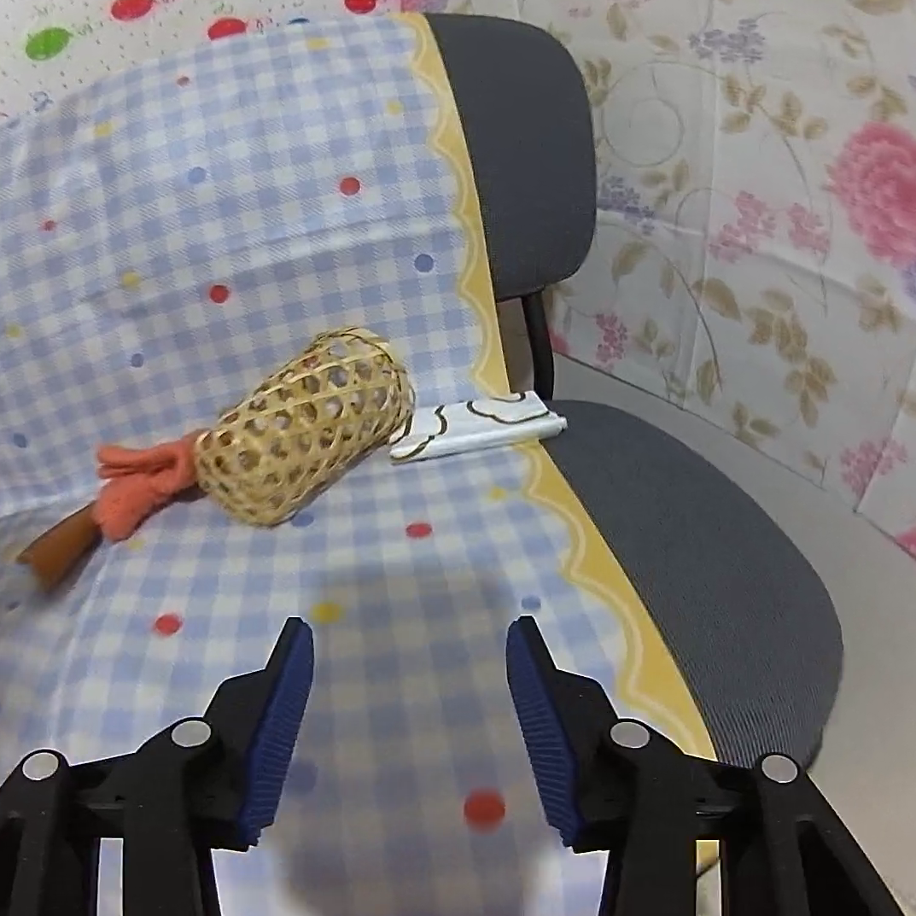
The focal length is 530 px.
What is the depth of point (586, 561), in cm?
26.6
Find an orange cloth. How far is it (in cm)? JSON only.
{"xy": [143, 481], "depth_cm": 30.3}
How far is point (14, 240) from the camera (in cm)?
28.9
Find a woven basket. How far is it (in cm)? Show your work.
Pixel: (338, 399)
Edges: (267, 379), (338, 474)
Span in pixels = √((338 - 267)² + (474 - 379)²) = 119 px
Real span ≈ 7.4 cm
Distance = focal length × real span / span in pixels = 530 × 7.4 / 119 = 33.0 cm
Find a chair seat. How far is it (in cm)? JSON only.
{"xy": [745, 615], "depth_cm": 22.1}
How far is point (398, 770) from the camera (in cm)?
18.7
